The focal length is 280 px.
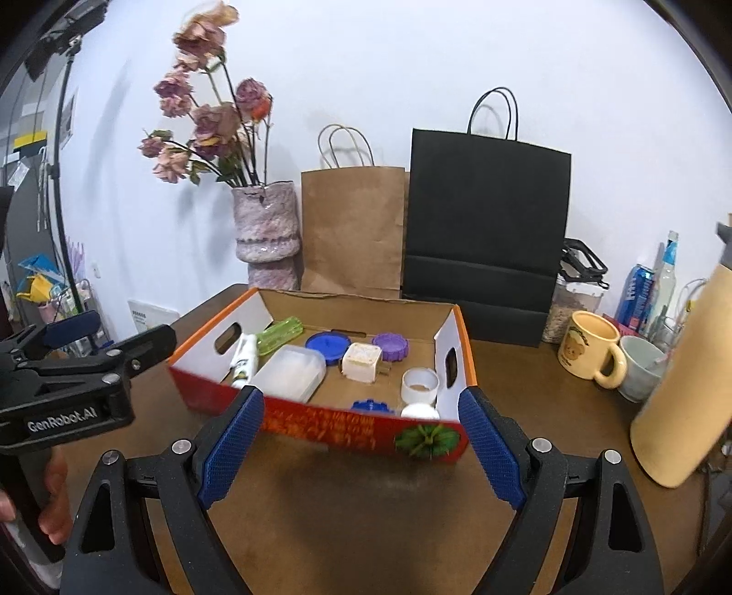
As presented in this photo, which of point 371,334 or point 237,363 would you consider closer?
point 237,363

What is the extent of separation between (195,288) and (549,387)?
90.4 cm

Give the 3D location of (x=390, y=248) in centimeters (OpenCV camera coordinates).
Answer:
(4.8, -10.4, 46.8)

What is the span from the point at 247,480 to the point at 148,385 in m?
0.231

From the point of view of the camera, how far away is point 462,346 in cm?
30.6

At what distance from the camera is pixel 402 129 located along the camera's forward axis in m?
0.428

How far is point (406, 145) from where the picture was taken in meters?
0.440

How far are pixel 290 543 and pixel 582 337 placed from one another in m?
0.435

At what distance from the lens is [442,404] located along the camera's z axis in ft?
0.939

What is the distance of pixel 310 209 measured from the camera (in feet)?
1.650

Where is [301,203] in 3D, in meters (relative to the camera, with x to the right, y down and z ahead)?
(-0.123, -0.217, 0.535)

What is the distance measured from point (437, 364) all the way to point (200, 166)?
0.534 meters

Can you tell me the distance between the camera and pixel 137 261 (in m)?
0.803

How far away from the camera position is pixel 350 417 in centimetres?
22.0

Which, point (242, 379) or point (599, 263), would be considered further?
point (599, 263)

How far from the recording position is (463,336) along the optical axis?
316 millimetres

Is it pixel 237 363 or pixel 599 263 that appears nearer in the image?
pixel 237 363

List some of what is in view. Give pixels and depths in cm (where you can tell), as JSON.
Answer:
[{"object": "green case", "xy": [280, 337]}, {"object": "blue lid", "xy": [328, 346]}, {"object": "grey cup", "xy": [640, 369]}, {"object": "cream plug adapter", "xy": [362, 362], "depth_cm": 33.4}, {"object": "purple lid", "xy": [390, 346], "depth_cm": 38.0}, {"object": "white ring", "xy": [419, 386]}]
